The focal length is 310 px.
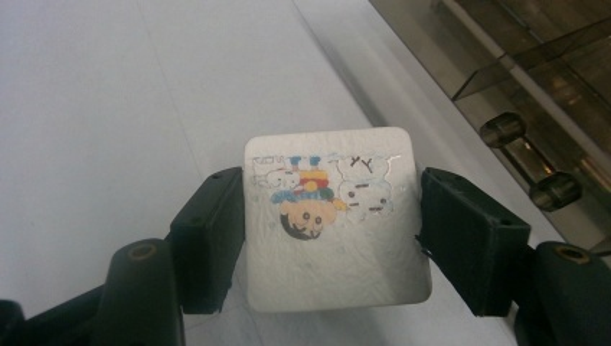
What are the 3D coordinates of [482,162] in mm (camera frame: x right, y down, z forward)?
(91, -5, 160)

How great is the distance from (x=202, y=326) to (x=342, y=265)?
0.07 m

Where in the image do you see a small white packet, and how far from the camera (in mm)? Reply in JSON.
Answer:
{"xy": [332, 216], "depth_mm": 87}

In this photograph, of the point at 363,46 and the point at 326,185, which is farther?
the point at 363,46

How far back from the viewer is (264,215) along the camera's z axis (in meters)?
0.09

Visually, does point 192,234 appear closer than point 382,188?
Yes

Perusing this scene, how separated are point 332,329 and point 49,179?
145mm

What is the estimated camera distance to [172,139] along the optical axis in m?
0.16

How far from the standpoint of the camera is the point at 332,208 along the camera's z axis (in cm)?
8.8

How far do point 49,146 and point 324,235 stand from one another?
0.15 meters

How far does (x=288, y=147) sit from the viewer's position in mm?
92

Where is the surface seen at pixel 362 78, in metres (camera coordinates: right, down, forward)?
(0.033, -0.054, 0.179)

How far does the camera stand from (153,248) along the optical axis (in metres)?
0.07

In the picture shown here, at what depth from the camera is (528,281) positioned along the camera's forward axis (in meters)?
0.06

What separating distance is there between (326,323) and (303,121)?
9.6 centimetres

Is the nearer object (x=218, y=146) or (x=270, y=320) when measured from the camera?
(x=270, y=320)

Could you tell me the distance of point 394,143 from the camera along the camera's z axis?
0.09m

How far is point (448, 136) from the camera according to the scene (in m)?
0.17
